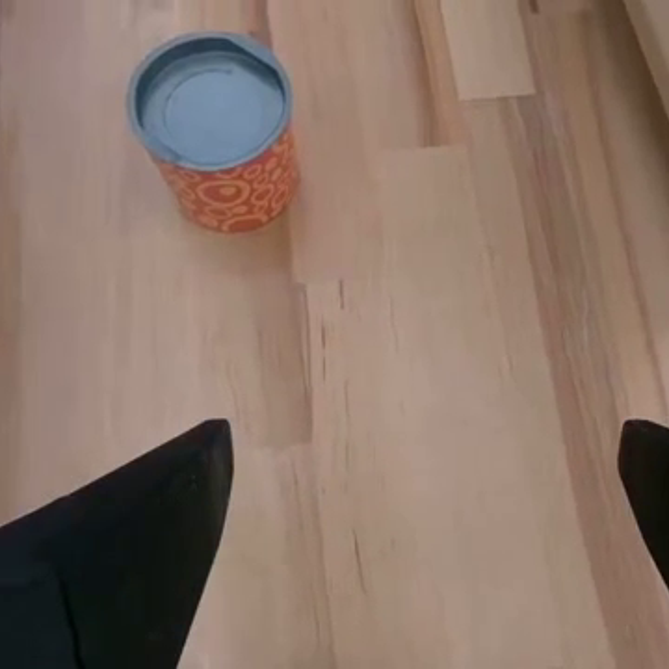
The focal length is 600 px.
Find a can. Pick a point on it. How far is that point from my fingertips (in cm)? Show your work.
Where the fingertips would meet: pixel (436, 440), depth ≈ 10.9 cm
Can: pixel (210, 86), depth ≈ 25.0 cm
Forward = object depth - fingertip depth = 25.0 - 10.9 = 14.1 cm
Right of the fingertips ≈ -8.0 cm
Down from the fingertips ≈ -12.4 cm
Total distance = √(forward² + right² + down²) = √(14.1² + (-8.0)² + (-12.4)²) = 20.4 cm
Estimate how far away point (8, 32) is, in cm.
30.8
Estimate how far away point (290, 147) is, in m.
0.264
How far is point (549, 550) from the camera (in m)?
0.258
